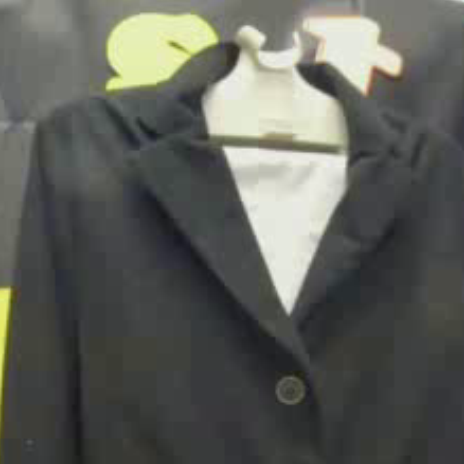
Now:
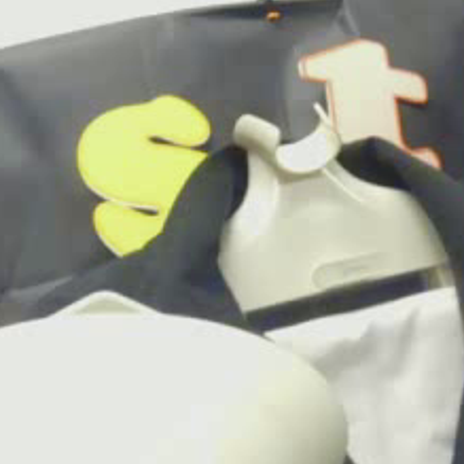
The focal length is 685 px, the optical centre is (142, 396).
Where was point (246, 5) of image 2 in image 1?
out of view
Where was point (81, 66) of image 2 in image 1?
out of view
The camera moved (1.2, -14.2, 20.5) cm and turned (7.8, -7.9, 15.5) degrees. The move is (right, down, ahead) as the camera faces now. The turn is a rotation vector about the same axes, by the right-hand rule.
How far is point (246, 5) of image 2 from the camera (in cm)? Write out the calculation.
In image 1: out of view, so can't triangulate
Depth by eye: about 84.5 cm
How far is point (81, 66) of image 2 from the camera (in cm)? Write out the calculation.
In image 1: out of view, so can't triangulate
Depth by eye: about 83.2 cm
